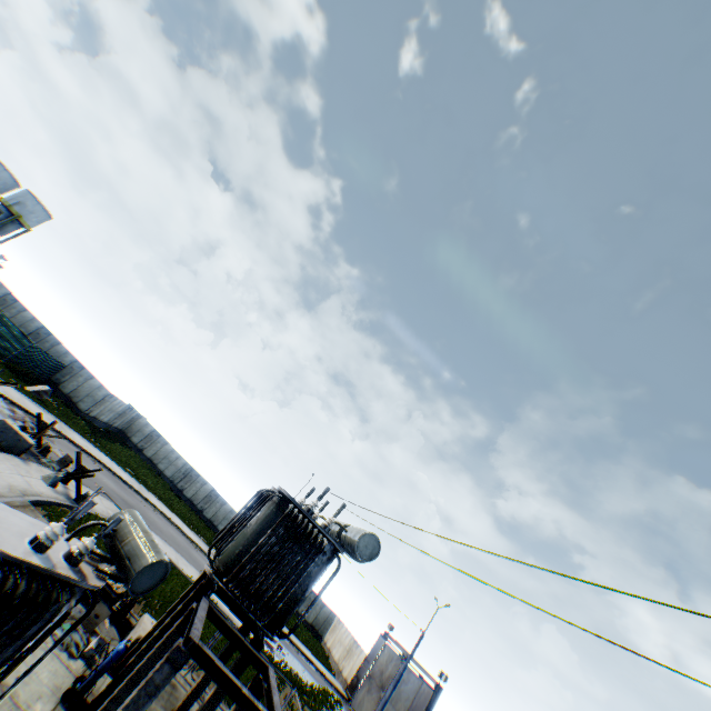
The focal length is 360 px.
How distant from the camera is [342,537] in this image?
39.3 feet

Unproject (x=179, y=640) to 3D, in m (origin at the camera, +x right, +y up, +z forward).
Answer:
(-3.06, -4.95, 6.18)

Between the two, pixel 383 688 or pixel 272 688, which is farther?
pixel 383 688

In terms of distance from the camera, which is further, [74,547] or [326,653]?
[326,653]

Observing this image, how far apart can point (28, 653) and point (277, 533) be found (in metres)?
5.19

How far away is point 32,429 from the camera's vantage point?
2206 cm

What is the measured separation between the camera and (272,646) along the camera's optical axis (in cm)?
2686

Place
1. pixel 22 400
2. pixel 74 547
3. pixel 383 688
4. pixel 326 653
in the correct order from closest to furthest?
pixel 74 547
pixel 22 400
pixel 383 688
pixel 326 653

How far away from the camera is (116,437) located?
42.1 m

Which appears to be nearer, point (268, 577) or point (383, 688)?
point (268, 577)

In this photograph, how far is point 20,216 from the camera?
45.0 m

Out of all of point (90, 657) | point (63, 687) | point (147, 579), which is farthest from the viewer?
point (90, 657)

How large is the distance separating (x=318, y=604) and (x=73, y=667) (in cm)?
4344

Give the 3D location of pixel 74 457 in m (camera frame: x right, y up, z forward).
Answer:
(-19.31, -7.00, 24.47)

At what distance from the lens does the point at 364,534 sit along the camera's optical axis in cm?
1078

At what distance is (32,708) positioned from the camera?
761 cm

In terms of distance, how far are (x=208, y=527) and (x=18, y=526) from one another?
4447 centimetres

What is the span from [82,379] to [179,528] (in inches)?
700

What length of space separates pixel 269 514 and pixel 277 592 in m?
1.98

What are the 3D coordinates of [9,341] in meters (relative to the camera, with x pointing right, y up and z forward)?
(-28.56, 1.15, 29.34)

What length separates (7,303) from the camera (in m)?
35.8

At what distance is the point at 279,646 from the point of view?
28.4 meters

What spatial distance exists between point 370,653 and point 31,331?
4641 cm
